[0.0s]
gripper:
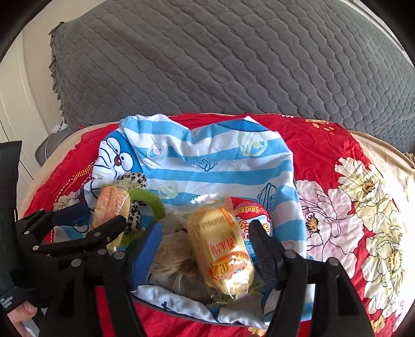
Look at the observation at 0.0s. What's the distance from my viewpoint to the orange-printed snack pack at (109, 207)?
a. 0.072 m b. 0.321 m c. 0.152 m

c

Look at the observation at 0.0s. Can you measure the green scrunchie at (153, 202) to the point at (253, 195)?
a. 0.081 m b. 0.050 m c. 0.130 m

c

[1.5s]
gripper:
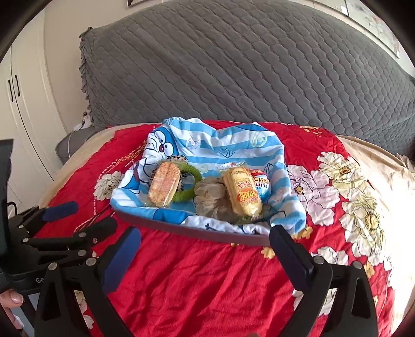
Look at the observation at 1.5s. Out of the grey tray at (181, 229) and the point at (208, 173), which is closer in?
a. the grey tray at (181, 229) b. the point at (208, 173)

a

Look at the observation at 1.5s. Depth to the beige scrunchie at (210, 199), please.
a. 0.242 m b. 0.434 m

a

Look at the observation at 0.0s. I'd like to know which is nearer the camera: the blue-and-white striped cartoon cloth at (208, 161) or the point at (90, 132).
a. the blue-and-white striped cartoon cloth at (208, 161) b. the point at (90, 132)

a

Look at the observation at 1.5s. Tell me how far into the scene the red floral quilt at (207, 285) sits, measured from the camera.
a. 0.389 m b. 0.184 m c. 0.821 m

b

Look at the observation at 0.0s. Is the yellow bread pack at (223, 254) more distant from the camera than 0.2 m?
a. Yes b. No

b

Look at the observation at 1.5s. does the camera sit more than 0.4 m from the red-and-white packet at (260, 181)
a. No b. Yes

a

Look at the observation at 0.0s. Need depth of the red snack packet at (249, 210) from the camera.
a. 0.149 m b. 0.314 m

a

